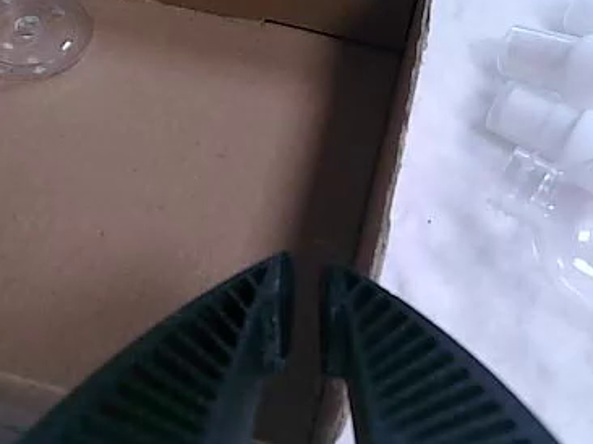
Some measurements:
- the spot at 525,33 observed depth (cm): 23
- farther of the spot at 339,123 and the spot at 26,333: spot at 339,123
- the spot at 0,109 ↔ the spot at 339,123 distance (cm): 10
- the spot at 525,33 → the spot at 436,234 length (cm): 8
- depth reading for the spot at 0,109 (cm): 23
